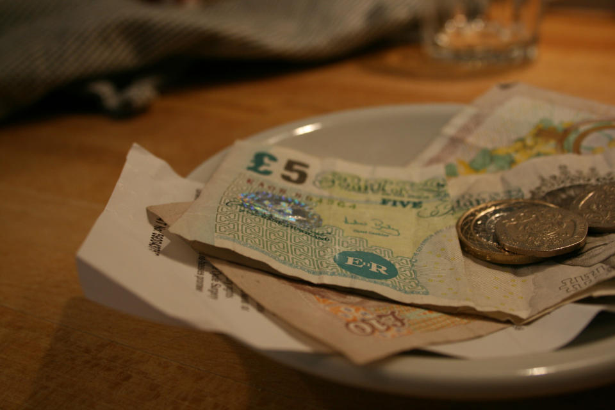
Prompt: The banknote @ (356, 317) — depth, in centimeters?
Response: roughly 19.0 cm

